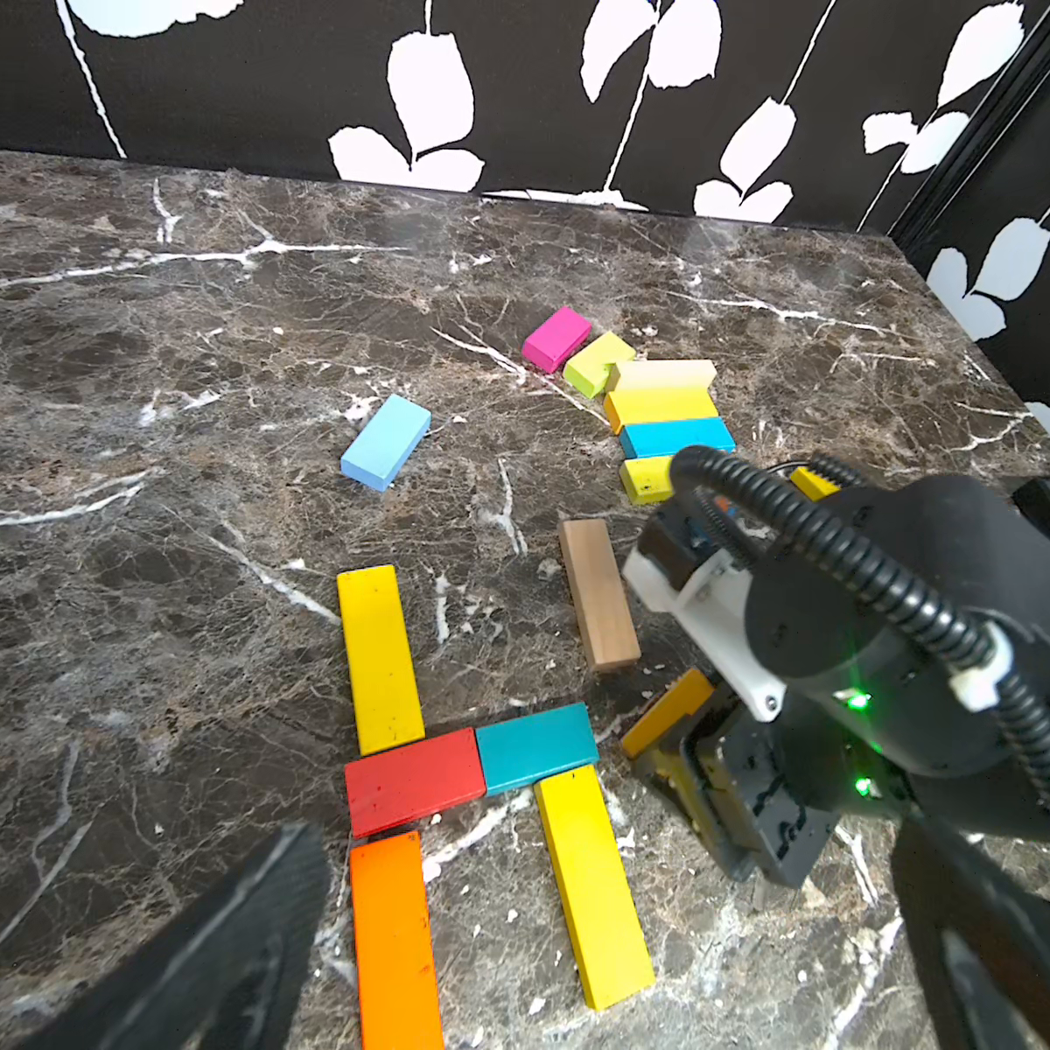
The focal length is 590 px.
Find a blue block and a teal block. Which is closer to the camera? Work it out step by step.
Blue block: at (384, 444), depth ≈ 36.6 cm
Teal block: at (535, 748), depth ≈ 29.9 cm
Depths: 29.9 < 36.6
Closer: teal block
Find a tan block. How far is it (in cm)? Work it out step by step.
Pixel: (598, 595)
Opposite edges: (579, 519), (617, 670)
Size in pixels = √((617 - 579)² + (670 - 519)²) = 156 px
True size ≈ 9.3 cm
Distance = focal length · true size / size in pixels = 590 · 9.3 / 156 = 35.2 cm
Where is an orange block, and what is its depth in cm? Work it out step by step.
Pixel: (395, 937)
Opposite edges: (355, 947), (431, 940)
Size in pixels = √((431 - 355)² + (947 - 940)²) = 76 px
True size ≈ 3.0 cm
Distance = focal length · true size / size in pixels = 590 · 3.0 / 76 = 23.3 cm
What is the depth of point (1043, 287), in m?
0.71
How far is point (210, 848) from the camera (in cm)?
25.1
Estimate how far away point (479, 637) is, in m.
0.34
